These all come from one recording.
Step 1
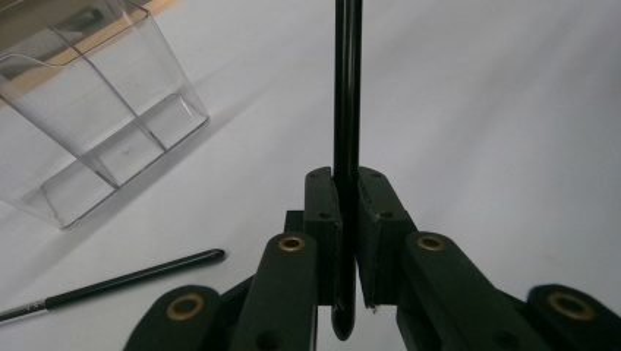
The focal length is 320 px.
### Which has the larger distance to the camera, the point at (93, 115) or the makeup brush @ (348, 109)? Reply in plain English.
the point at (93, 115)

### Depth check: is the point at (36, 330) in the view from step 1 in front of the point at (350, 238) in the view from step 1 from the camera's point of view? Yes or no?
No.

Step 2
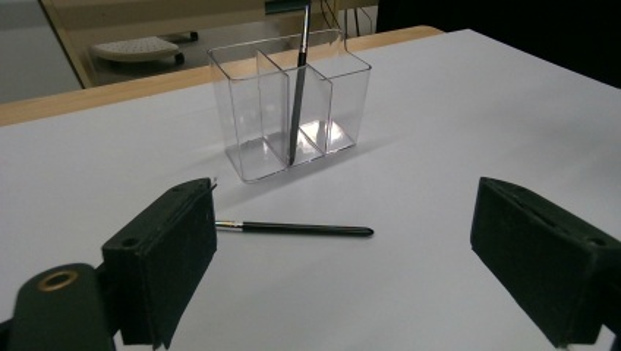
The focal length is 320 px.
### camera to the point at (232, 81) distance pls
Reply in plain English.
0.216 meters, roughly.

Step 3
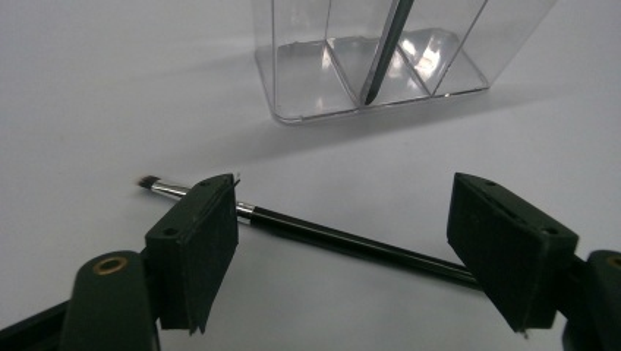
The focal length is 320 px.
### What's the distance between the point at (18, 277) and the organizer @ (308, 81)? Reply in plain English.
About 0.127 meters apart.

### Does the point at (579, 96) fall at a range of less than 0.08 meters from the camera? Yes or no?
No.

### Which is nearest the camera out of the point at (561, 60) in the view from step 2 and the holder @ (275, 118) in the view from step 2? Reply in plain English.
Closer: the holder @ (275, 118) in the view from step 2

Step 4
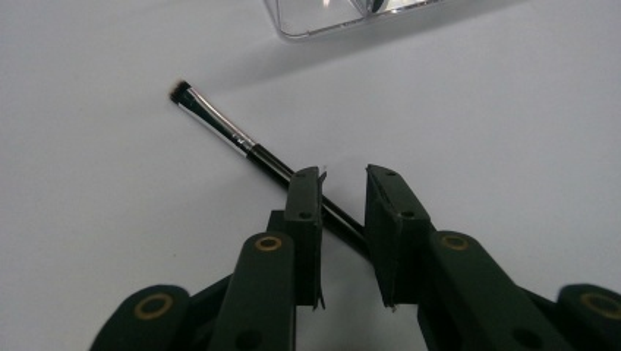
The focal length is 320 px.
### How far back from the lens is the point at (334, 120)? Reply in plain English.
I'd say 0.132 meters.

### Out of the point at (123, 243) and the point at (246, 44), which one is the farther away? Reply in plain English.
The point at (246, 44) lies farther out.

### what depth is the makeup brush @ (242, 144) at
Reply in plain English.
Roughly 0.128 meters from the viewpoint.

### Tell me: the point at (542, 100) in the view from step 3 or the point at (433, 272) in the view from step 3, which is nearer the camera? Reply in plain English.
The point at (433, 272) in the view from step 3 is nearer.

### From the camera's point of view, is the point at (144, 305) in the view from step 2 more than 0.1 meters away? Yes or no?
No.

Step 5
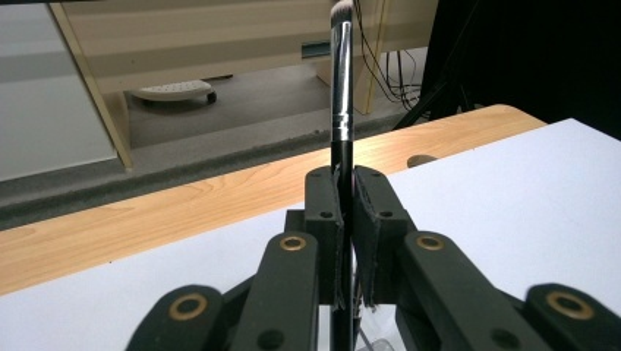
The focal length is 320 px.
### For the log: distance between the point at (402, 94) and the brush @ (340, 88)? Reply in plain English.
Straight line: 1.916 meters.

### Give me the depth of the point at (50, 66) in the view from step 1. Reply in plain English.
Somewhere near 0.158 meters.

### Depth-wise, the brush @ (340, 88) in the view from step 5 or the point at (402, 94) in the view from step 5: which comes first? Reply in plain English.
Should be the brush @ (340, 88) in the view from step 5.

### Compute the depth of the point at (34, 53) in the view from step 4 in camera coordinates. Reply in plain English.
Roughly 0.147 meters from the viewpoint.

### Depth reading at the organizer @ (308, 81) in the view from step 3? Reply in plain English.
Approximately 0.134 meters.

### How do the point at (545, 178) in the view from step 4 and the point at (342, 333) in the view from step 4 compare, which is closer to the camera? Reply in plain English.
The point at (342, 333) in the view from step 4 is in front.

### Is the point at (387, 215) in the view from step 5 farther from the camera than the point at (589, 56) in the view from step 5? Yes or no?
No.

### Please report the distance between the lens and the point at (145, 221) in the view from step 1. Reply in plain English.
The depth is 0.205 meters.

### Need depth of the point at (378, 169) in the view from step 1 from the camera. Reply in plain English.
Roughly 0.199 meters.

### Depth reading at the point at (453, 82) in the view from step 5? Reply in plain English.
I'd estimate 1.323 meters.

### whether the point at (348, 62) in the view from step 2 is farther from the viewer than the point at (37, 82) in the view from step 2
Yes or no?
No.

